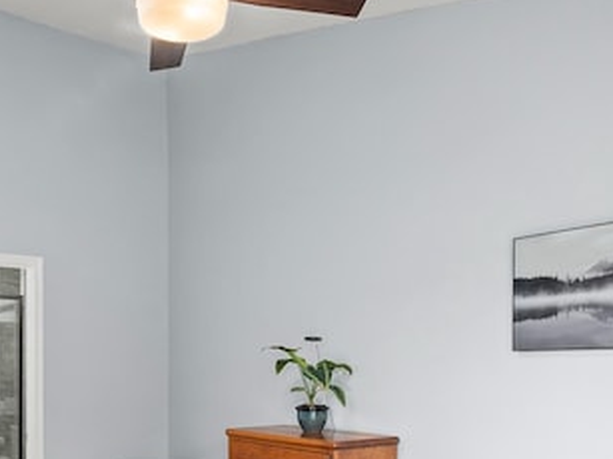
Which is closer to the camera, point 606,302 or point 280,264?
point 606,302

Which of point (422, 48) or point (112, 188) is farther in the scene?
point (112, 188)

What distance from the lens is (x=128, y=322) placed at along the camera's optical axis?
4950 millimetres

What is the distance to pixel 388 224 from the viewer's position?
3957 millimetres

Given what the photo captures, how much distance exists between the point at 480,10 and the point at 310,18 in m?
0.92

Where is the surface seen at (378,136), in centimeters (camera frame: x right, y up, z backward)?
(35, 46, -406)

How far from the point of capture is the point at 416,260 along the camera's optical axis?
3811 millimetres

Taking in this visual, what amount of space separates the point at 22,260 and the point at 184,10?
2675 mm

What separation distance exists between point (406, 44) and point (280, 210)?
1.13 m

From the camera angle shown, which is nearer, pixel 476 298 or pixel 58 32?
pixel 476 298

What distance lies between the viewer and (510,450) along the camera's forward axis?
3354mm

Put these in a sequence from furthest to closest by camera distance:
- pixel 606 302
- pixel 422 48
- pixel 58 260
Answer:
pixel 58 260, pixel 422 48, pixel 606 302

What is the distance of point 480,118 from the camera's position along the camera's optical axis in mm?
3647

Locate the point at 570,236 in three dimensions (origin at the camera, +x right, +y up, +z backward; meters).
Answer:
(1.03, -0.04, -3.26)

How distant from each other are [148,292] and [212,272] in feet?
1.73

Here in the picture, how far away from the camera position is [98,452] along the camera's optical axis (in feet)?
15.4

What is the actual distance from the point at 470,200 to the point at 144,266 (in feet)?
7.62

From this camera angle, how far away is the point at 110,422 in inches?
188

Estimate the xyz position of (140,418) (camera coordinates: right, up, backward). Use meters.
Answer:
(-1.08, -1.23, -4.94)

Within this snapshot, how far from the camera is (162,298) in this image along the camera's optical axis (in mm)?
5137

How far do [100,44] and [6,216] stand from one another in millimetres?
1309

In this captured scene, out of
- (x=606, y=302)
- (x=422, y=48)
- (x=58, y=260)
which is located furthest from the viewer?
(x=58, y=260)

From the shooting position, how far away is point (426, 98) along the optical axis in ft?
12.7
